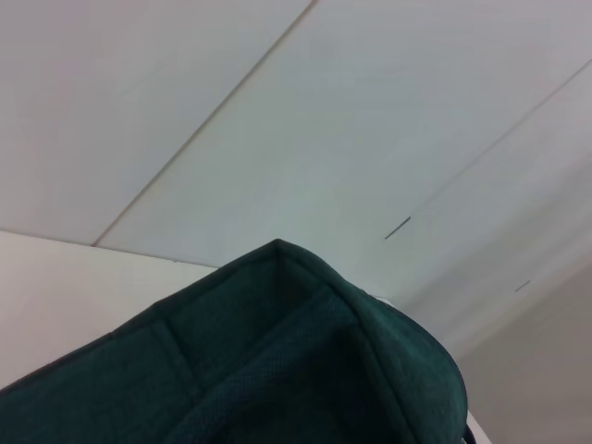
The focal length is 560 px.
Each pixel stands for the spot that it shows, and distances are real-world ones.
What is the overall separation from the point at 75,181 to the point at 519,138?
521 mm

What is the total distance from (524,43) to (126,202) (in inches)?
15.17

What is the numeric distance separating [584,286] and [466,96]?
1248mm

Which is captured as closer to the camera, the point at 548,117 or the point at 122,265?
the point at 122,265

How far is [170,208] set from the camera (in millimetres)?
459

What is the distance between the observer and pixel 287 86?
415 mm

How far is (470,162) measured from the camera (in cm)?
66.9

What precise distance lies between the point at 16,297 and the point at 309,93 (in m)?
0.250

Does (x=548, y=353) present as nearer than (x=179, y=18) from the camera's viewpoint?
No

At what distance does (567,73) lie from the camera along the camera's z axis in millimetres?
615

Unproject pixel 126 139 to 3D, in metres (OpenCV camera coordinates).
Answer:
(-0.110, -0.057, 0.379)

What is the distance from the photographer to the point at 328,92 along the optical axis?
0.444 m

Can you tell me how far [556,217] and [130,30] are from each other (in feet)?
3.036

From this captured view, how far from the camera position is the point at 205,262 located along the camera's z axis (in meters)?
0.553

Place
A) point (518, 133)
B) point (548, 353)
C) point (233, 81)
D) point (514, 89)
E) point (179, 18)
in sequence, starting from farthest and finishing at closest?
point (548, 353), point (518, 133), point (514, 89), point (233, 81), point (179, 18)

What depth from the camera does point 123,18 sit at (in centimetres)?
31.1

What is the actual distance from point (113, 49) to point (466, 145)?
0.429 meters

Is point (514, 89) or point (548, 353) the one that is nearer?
point (514, 89)

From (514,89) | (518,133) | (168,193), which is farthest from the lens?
(518,133)

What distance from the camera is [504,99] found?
591 millimetres

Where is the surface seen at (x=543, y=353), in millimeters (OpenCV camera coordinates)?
(714, 365, 1606)

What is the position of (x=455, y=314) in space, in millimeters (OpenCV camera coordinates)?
(361, 196, 1237)

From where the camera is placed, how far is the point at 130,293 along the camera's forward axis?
1.471 feet
